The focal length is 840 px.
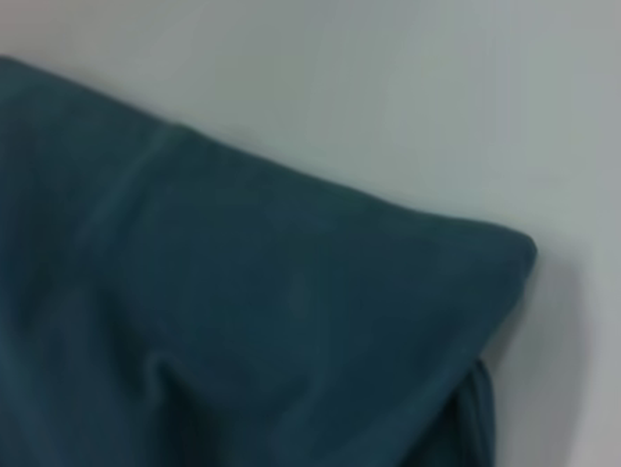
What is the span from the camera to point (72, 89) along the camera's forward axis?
1.321 ft

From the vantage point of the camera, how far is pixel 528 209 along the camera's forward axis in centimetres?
32.4

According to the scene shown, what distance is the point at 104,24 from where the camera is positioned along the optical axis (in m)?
0.424

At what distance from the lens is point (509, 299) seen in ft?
0.983

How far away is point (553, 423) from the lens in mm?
284

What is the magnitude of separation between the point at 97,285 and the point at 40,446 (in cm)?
6.6

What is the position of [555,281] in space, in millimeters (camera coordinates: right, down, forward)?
(89, 17, 308)

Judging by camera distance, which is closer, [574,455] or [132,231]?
[574,455]

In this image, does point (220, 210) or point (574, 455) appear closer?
point (574, 455)

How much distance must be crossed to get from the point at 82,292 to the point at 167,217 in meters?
0.045

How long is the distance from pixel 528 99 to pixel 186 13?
17.4 cm

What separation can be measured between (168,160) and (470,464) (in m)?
0.180

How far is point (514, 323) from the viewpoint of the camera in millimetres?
304

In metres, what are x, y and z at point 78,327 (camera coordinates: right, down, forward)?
(-0.090, 0.036, 0.330)

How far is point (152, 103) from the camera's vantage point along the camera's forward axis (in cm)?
39.2

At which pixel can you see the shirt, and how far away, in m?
(181, 352), 0.320 m

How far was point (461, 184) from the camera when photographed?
0.336m
